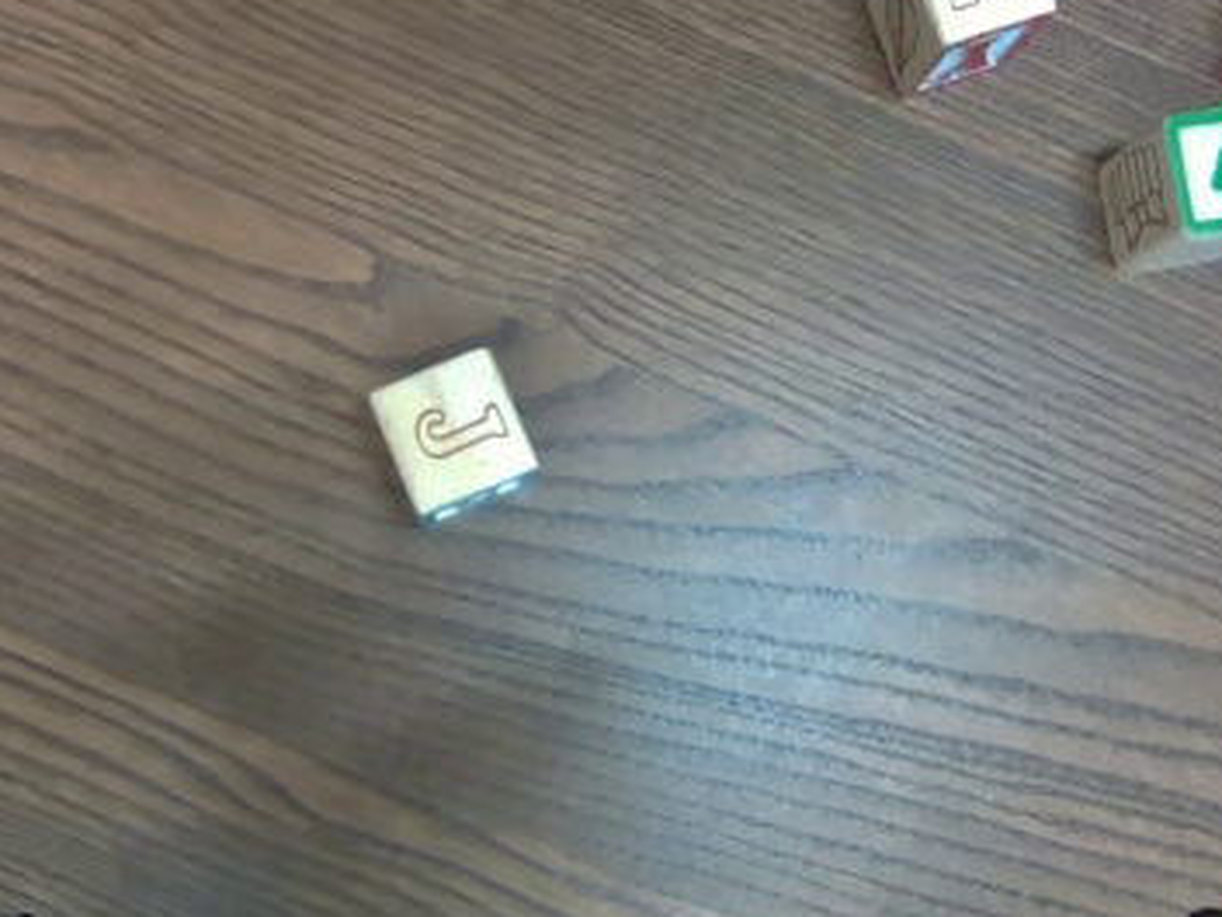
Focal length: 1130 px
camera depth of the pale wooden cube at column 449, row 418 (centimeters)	25.6
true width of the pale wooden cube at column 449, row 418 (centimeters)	2.9
